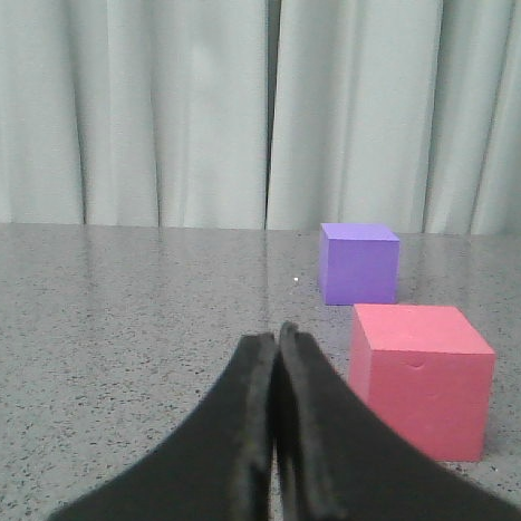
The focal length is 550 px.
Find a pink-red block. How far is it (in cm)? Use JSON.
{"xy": [422, 367], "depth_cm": 26.8}
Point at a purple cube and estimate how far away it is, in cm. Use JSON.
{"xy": [357, 251], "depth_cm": 46.7}
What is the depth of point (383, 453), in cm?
7.1
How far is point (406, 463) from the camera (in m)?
0.068
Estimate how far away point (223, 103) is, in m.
0.697
